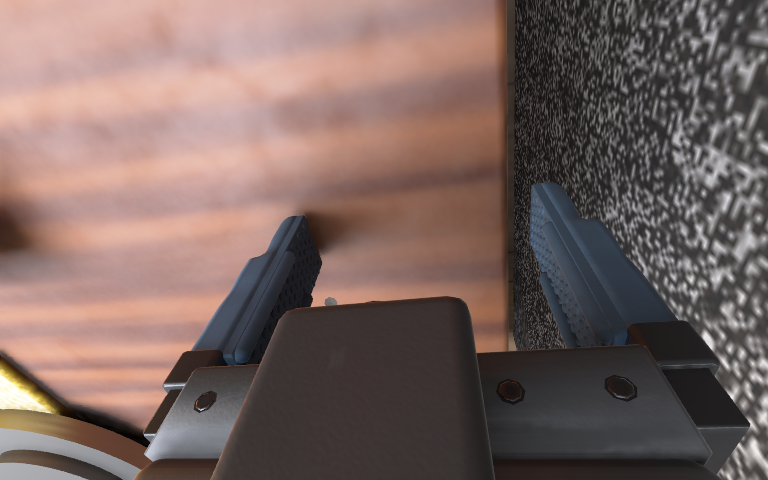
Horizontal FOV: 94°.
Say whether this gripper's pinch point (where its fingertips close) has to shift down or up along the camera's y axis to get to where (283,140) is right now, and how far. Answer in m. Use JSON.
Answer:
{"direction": "up", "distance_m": 0.035}

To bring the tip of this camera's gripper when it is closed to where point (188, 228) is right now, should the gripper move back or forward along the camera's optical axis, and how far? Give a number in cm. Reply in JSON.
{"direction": "forward", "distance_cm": 1.9}

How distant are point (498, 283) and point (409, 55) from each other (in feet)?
0.371

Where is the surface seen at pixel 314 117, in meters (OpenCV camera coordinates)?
(-0.027, -0.048, 0.139)

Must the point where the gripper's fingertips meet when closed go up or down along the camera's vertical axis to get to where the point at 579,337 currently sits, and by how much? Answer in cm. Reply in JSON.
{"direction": "down", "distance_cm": 3.3}

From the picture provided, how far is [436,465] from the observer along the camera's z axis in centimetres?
3.6

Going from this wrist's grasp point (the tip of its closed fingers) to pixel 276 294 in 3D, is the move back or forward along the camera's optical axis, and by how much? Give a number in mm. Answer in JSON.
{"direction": "back", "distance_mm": 38}

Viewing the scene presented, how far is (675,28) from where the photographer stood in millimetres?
260

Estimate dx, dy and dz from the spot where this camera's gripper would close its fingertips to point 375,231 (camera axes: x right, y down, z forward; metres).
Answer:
(-0.018, 0.001, 0.010)

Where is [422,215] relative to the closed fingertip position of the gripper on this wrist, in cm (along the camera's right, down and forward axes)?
(0.3, -0.5, 0.3)

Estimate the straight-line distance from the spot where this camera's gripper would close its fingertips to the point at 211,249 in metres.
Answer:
0.106

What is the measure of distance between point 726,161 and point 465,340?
0.281 meters

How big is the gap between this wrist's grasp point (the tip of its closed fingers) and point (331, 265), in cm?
5.1

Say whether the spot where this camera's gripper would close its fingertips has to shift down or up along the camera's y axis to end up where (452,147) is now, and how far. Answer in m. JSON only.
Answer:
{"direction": "up", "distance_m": 0.031}

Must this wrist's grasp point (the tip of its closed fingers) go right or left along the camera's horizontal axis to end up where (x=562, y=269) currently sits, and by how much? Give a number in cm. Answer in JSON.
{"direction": "right", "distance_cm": 3.7}

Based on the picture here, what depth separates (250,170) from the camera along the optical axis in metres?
0.155

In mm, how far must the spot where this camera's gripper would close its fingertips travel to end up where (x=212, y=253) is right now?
107

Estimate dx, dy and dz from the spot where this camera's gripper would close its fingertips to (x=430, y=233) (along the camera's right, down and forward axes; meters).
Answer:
(0.007, 0.002, 0.008)

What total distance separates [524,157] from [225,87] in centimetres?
75.7

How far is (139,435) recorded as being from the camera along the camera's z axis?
0.318 m
